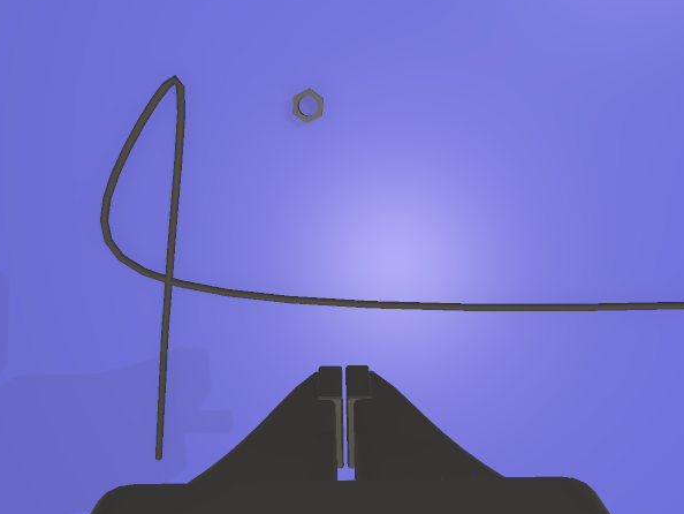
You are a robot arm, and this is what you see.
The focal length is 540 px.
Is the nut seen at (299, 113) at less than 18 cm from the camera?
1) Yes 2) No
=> 2
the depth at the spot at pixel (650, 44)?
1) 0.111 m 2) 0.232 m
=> 2
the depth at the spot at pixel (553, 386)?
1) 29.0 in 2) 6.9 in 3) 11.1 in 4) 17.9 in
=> 3
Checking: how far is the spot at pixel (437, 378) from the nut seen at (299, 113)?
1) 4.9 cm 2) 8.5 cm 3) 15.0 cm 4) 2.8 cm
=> 3
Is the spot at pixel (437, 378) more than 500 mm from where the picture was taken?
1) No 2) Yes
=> 1
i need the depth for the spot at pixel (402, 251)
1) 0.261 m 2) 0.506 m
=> 1
